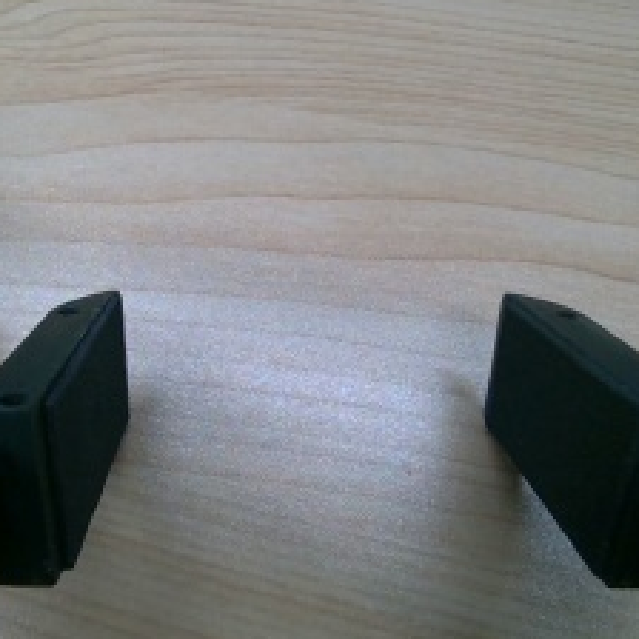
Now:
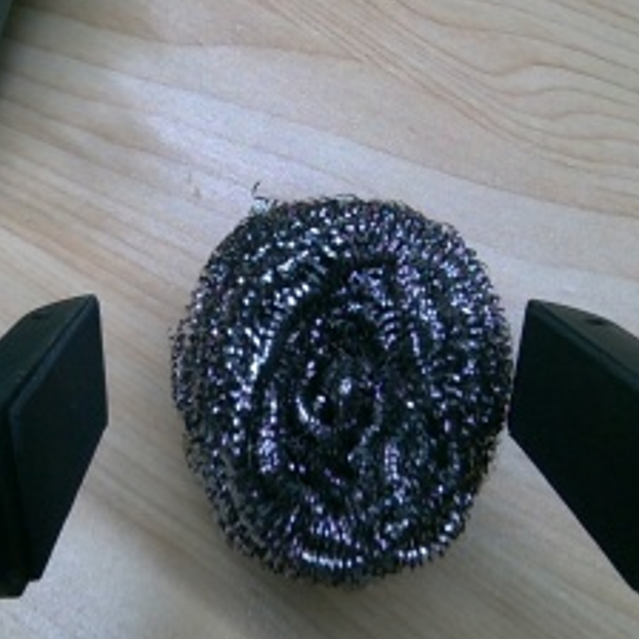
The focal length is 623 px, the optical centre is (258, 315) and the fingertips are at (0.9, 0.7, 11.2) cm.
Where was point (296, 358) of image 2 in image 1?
out of view
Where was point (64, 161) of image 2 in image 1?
out of view
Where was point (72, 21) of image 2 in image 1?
out of view
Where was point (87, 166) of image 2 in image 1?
out of view
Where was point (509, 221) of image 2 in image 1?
[9, 127]
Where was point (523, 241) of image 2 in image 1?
[26, 140]
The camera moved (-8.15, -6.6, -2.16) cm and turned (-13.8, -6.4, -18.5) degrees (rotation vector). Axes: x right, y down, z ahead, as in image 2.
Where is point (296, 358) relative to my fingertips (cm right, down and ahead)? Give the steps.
Same point in image 1: out of view, so can't triangulate
Depth by eye ≈ 10.1 cm
Right of the camera = (x − centre x) × depth ÷ focal length = (296 − 258) × 10.1 ÷ 623 = 0.6 cm
Down from the camera = (y − centre y) × depth ÷ focal length = (358 − 315) × 10.1 ÷ 623 = 0.7 cm
Offset = (right, down, depth) − fingertips = (0.6, 0.7, 10.1) − (0.9, 0.7, 11.2) = (-0.3, 0.0, -1.1) cm
Between the fingers? yes
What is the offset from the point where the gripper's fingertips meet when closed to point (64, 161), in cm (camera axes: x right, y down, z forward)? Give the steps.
Same point in image 1: out of view, so can't triangulate
Depth by eye ≈ 15.3 cm
Right of the camera = (x − centre x) × depth ÷ focal length = (64 − 258) × 15.3 ÷ 623 = -4.8 cm
Down from the camera = (y − centre y) × depth ÷ focal length = (161 − 315) × 15.3 ÷ 623 = -3.8 cm
Offset = (right, down, depth) − fingertips = (-4.8, -3.8, 15.3) − (0.9, 0.7, 11.2) = (-5.7, -4.5, 4.1) cm
Between the fingers? no
